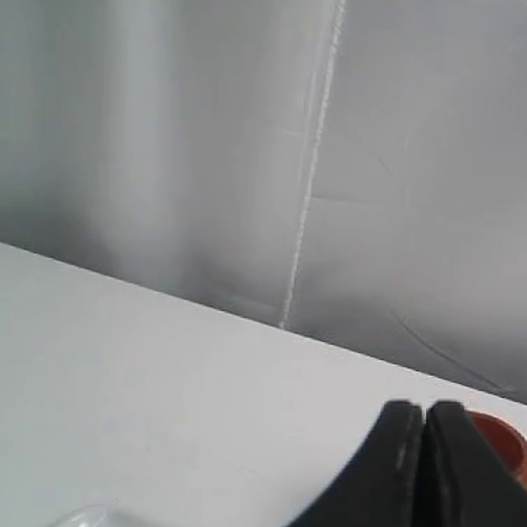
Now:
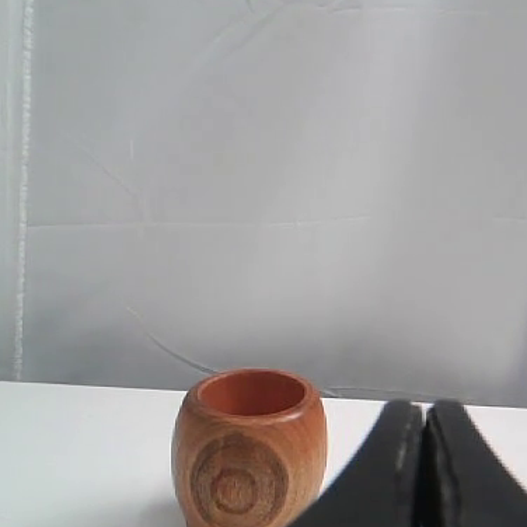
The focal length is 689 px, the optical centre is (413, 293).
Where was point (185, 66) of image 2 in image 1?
[468, 76]
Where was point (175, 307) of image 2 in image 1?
[417, 289]
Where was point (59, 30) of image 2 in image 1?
[364, 32]
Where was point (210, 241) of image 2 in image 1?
[458, 238]
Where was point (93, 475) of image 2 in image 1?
[331, 450]
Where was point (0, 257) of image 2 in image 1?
[285, 220]
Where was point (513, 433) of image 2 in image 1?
out of view
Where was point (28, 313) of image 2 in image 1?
[299, 269]
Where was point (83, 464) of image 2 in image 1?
[325, 436]
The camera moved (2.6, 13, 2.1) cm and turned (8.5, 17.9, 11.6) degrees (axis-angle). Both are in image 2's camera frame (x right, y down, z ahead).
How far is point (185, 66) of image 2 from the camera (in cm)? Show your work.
Same point in image 1: (468, 76)
Lens distortion: small
Corrected for the turn = (468, 76) rotated by (-8.5, -17.9, -11.6) degrees = (218, 194)
Parallax in y = 194 - 66 = 128 px
Pixels from centre = 194 - 293 = -99 px
Depth = (focal length * move down - pixels from centre * move ahead) / parallax = (689 * 13 - (-99) * 2.1) / 128 = (8957 - (-207.9)) / 128 = 9164.9 / 128 = 71.6 cm
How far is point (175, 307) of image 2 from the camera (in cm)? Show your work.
Same point in image 1: (417, 289)
Lens distortion: small
Corrected for the turn = (417, 289) rotated by (-8.5, -17.9, -11.6) degrees = (205, 416)
Parallax in y = 416 - 307 = 109 px
Pixels from centre = 416 - 293 = 123 px
Depth = (focal length * move down - pixels from centre * move ahead) / parallax = (689 * 13 - 123 * 2.1) / 109 = (8957 - 258.3) / 109 = 8698.7 / 109 = 79.8 cm
